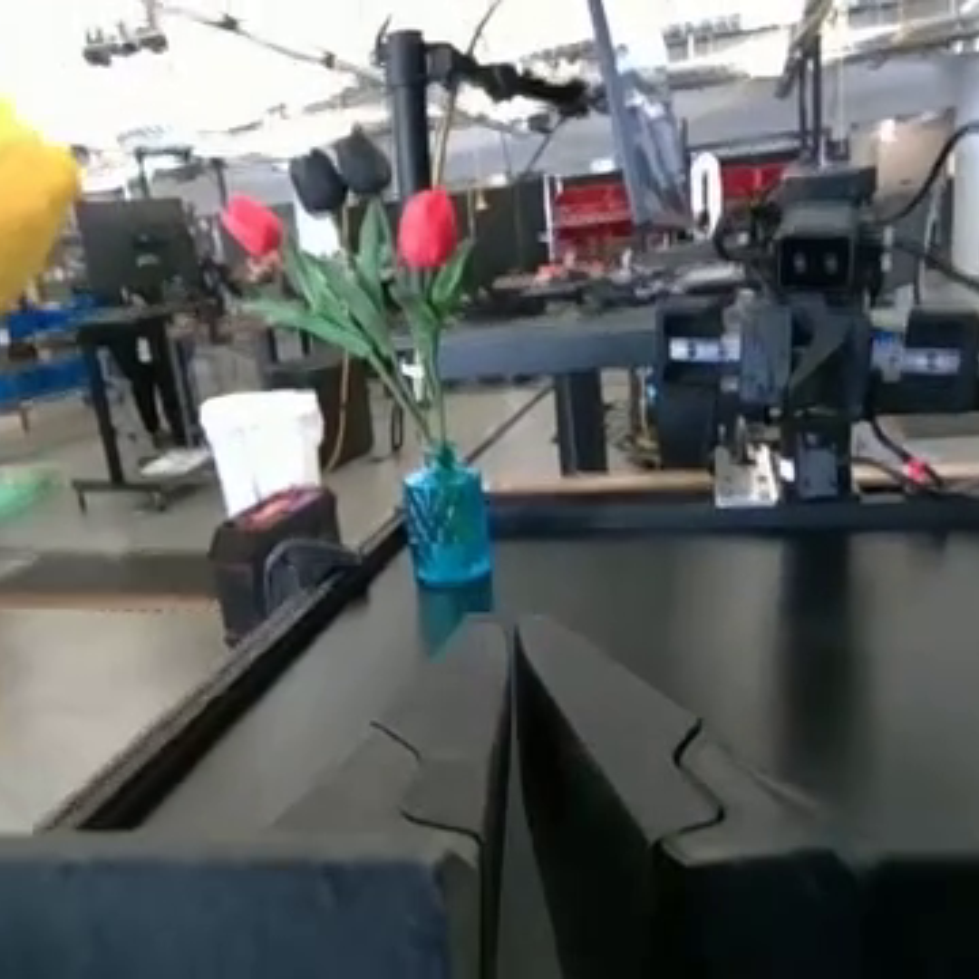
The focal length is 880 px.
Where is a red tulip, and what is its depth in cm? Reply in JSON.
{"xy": [428, 218], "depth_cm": 50.8}
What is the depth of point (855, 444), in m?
0.736
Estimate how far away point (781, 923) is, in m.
0.042
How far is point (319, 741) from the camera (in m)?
0.483
